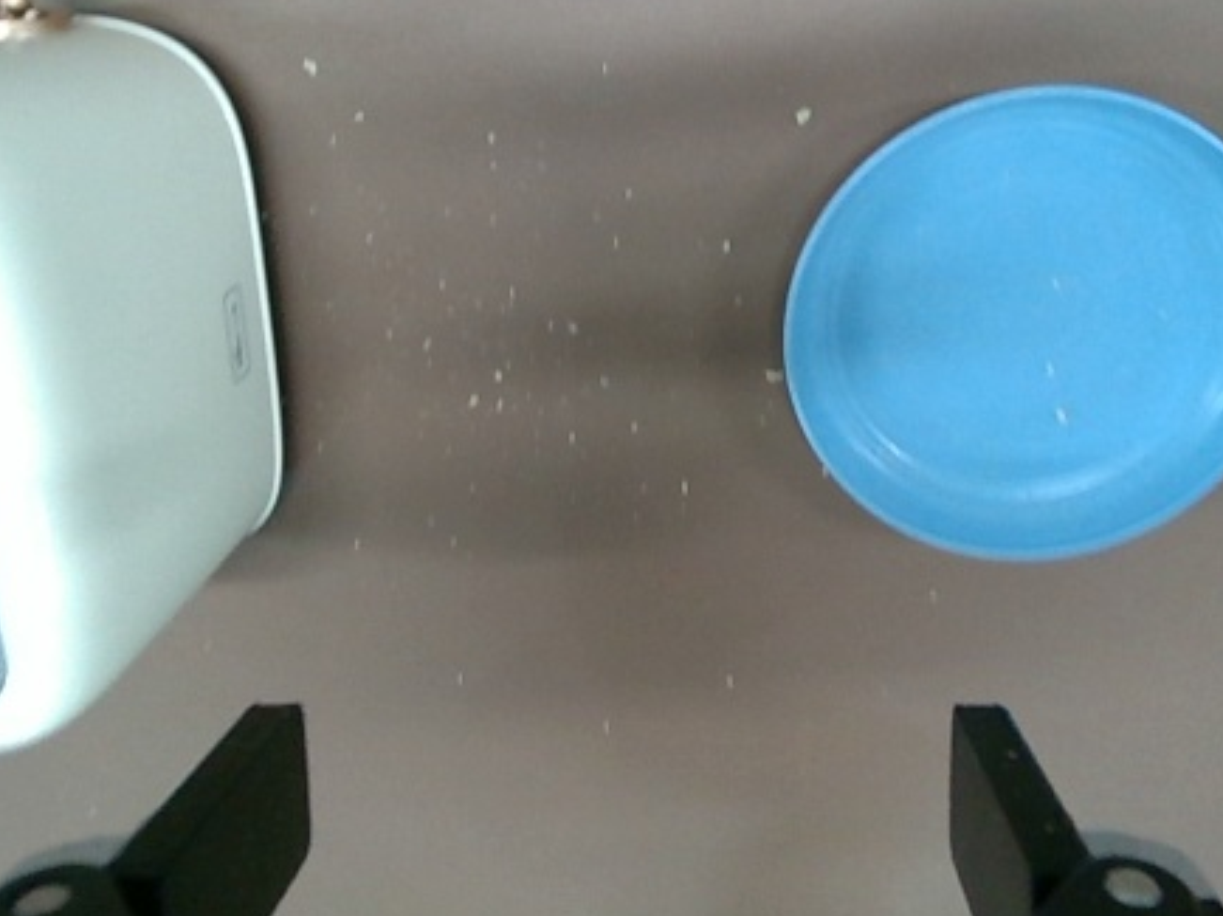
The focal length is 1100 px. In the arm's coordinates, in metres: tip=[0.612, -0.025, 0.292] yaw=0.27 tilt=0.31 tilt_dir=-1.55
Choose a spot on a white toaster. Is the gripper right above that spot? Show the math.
White toaster: at (49, 359)
Spot straight below the gripper: (731, 189)
Offset right in the picture ≈ -0.201 m
Offset up in the picture ≈ -0.013 m
Picture right, in the arm's axes = (cos(yaw), sin(yaw)) = (cos(0.27), sin(0.27)) = (0.964, 0.267)
Picture up, in the arm's axes = (-sin(yaw), cos(yaw)) = (-0.267, 0.964)
Move = offset right * picture right + offset up * picture up = -0.201 * (0.964, 0.267) + (-0.013) * (-0.267, 0.964) = (-0.190, -0.066) m
Target = tip + move = (0.612, -0.025) + (-0.190, -0.066) = (0.422, -0.091) m
Distance to move = sqrt((-0.190)^2 + (-0.066)^2) = 0.201 m
Lined up (within 0.02 m)? 0.201 >= 0.02, so no
